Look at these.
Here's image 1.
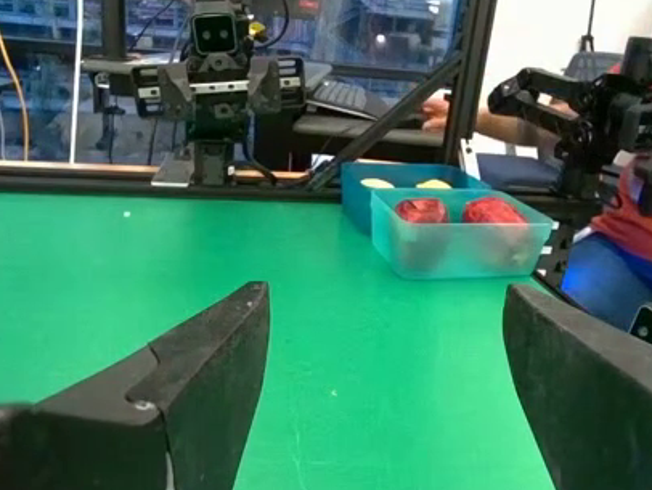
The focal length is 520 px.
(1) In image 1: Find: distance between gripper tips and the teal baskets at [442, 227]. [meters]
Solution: 0.435
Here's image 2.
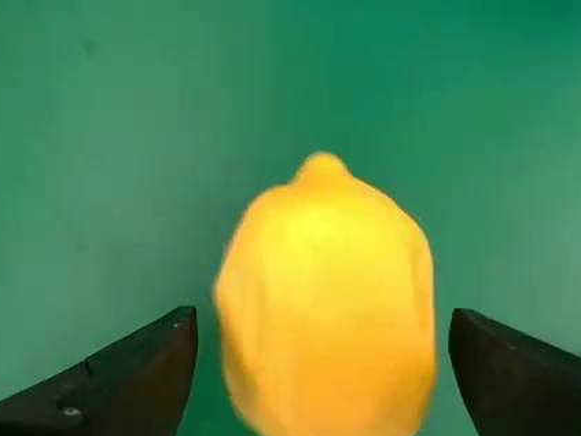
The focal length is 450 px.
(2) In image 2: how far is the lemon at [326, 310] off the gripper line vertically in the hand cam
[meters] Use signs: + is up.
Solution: 0.013
